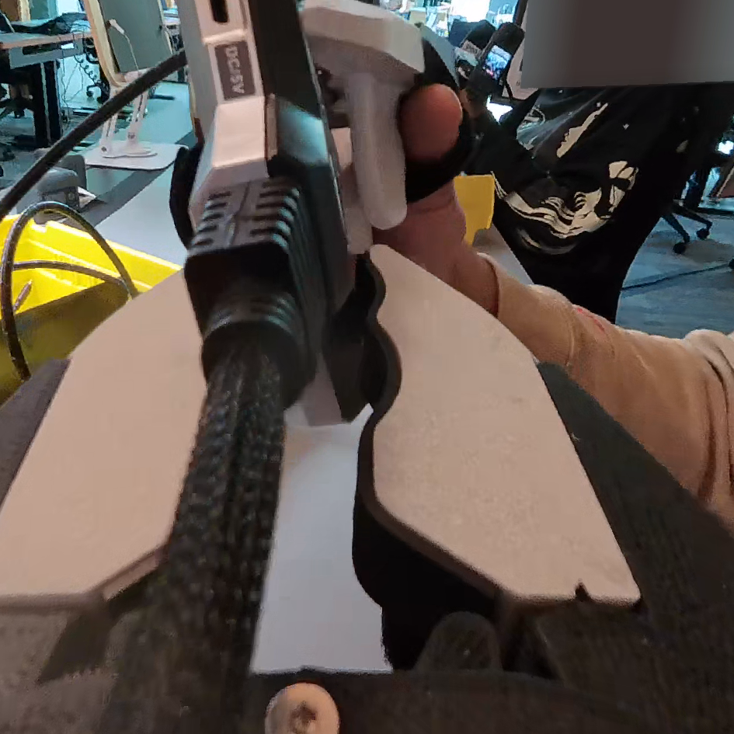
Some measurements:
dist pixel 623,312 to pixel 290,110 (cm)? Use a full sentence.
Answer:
The estimated distance from pixel 290,110 to pixel 623,312 is 272.6 cm.
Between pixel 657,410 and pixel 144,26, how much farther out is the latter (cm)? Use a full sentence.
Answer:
The depth of pixel 144,26 exceeds that of pixel 657,410 by 66.3 cm.
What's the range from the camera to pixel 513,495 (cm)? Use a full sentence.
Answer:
Looking through the camera, pixel 513,495 is about 7.8 cm away.
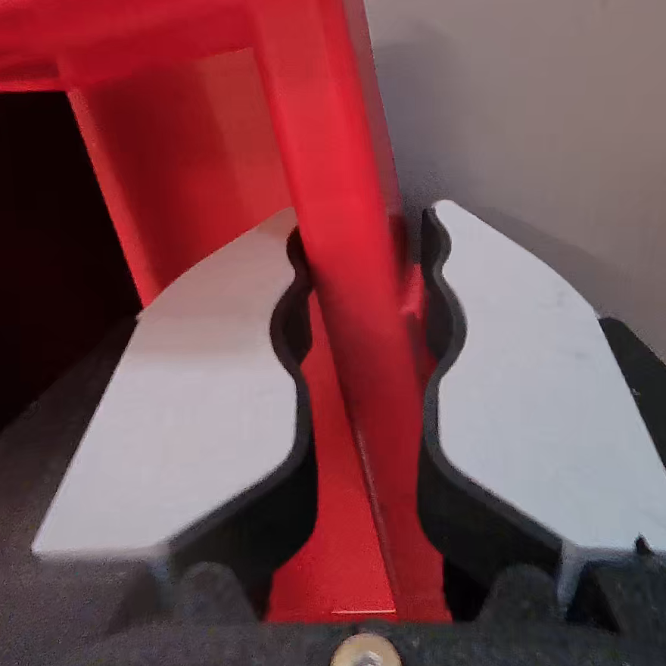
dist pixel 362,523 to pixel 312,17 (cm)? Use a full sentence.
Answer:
The estimated distance from pixel 312,17 to pixel 362,523 is 14.6 cm.
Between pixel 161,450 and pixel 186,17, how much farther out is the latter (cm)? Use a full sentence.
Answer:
The depth of pixel 186,17 exceeds that of pixel 161,450 by 2.4 cm.
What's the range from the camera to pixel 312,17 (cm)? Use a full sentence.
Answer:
Looking through the camera, pixel 312,17 is about 9.0 cm away.
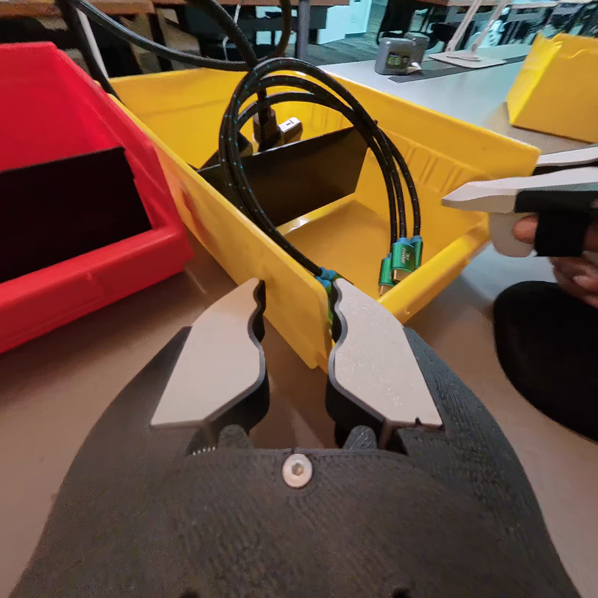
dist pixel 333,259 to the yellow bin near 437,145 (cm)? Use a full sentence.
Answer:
The estimated distance from the yellow bin near 437,145 to pixel 333,259 is 12.9 cm.
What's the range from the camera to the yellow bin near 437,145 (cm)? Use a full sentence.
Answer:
Looking through the camera, the yellow bin near 437,145 is about 21.5 cm away.
